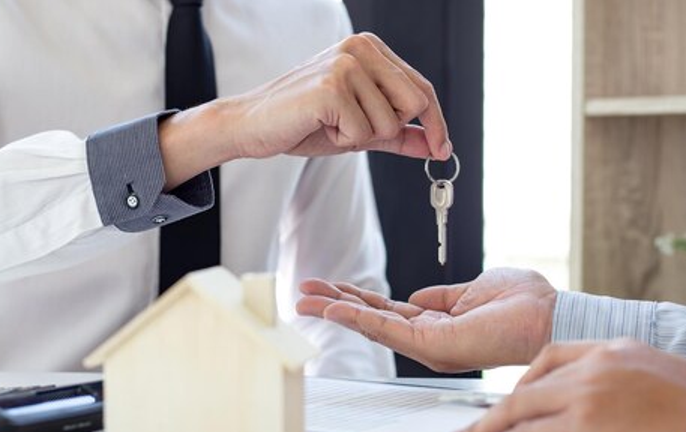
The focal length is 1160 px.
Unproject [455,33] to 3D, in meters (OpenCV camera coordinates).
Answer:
(0.24, -0.39, 2.49)

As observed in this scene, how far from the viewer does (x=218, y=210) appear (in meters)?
1.86

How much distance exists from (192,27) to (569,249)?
2.87ft

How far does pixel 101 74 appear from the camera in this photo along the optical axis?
1.82 metres

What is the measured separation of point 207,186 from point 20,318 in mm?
517

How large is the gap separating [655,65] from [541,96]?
14.8 inches

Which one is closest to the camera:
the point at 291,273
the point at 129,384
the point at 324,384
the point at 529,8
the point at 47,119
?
the point at 129,384

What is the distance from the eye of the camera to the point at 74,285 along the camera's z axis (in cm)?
178

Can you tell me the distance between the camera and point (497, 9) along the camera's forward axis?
2.58 meters

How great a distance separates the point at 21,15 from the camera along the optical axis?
1.77 metres

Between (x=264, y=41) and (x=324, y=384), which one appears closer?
(x=324, y=384)

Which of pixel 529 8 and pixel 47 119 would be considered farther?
pixel 529 8

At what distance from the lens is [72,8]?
182 centimetres

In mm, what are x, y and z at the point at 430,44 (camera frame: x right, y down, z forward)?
(187, -368, 2478)

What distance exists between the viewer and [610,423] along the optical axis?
0.78 m

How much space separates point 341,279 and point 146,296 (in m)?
0.42

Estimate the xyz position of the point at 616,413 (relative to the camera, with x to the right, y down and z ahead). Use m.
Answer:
(0.18, 0.13, 0.78)

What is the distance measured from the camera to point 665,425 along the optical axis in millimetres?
774

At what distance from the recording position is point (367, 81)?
1209 mm

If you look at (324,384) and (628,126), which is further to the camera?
(628,126)

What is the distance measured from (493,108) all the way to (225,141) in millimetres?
1329

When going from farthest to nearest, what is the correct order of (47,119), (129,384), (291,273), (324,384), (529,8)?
(529,8) > (291,273) > (47,119) > (324,384) > (129,384)

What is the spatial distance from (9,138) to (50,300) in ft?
0.86
